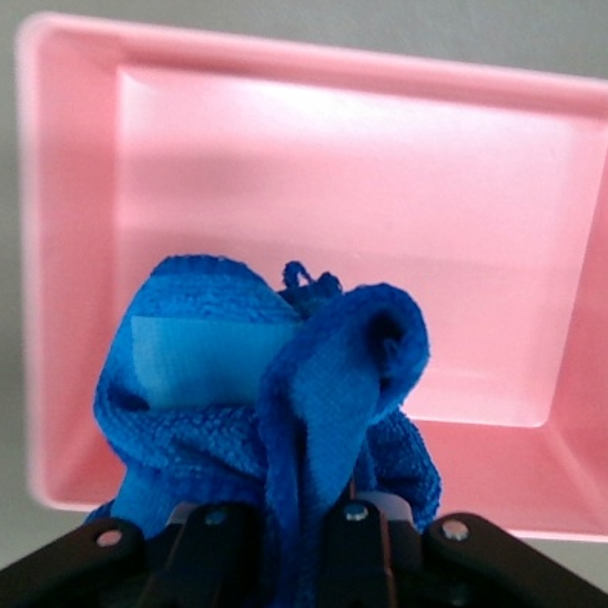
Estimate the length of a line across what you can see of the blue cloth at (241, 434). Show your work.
Physical size ≈ 8.4 cm
Opposite edges: (99, 424), (424, 449)
Apparent size = √((424 - 99)² + (449 - 424)²) = 326 px
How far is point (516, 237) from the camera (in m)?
0.37
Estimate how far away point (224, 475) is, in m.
0.13
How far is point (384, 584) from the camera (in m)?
0.09
